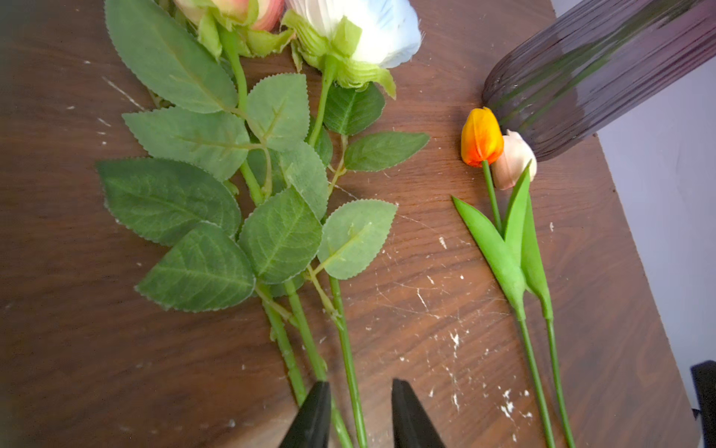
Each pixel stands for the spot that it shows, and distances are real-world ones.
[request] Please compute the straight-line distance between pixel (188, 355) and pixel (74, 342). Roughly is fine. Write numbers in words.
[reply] four centimetres
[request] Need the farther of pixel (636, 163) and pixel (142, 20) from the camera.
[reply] pixel (636, 163)
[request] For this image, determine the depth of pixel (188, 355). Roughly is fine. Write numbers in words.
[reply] eleven centimetres
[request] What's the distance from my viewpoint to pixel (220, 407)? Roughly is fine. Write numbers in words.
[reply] eleven centimetres
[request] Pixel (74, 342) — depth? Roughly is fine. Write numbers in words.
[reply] nine centimetres
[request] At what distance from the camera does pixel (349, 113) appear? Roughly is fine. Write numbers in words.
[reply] sixteen centimetres
